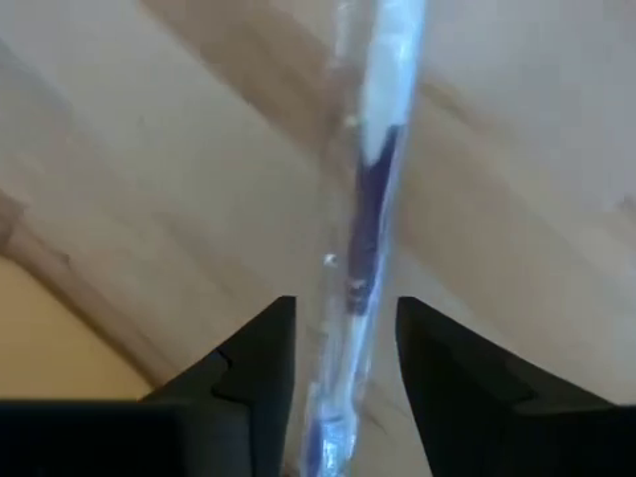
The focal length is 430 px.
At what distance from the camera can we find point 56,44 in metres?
0.143

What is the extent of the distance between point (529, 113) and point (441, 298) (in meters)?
0.060

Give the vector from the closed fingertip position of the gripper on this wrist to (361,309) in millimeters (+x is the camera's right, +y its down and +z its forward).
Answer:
(7, 4, 36)

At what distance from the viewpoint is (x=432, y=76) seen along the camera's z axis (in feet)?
0.397

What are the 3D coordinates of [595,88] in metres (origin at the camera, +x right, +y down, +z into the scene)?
(0.072, -0.039, 0.113)

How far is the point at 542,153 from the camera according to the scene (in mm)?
120

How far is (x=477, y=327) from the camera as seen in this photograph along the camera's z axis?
0.138m

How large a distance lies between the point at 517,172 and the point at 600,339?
5.7 centimetres

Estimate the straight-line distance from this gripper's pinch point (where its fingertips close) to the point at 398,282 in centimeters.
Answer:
3.6

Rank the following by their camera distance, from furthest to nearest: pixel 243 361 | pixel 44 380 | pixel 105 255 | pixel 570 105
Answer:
pixel 105 255 → pixel 44 380 → pixel 570 105 → pixel 243 361

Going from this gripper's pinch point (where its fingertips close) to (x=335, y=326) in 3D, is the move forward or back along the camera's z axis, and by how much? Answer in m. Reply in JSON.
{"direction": "forward", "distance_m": 0.039}

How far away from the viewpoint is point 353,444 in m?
0.160

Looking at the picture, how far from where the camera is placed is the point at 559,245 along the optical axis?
126 millimetres

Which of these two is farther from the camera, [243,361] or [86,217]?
[86,217]

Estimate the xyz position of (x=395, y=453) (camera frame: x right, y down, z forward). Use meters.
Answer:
(0.028, 0.079, 0.157)

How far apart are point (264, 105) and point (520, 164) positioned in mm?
77

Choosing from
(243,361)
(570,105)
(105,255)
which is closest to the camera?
(243,361)

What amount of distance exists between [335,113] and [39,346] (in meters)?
0.131

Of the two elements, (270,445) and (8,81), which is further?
(8,81)

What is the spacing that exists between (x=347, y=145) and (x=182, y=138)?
0.056 m

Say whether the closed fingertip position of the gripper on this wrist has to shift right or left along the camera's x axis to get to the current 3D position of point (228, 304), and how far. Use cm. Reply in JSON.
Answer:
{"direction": "left", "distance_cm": 4.0}

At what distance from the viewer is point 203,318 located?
0.160 metres

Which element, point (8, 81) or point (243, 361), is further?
point (8, 81)

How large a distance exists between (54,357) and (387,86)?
14.6 cm

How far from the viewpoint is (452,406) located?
0.074 metres

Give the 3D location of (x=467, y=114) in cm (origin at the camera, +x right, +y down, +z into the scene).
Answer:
(4.2, -3.5, 12.2)

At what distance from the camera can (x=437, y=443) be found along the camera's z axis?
8.0 cm
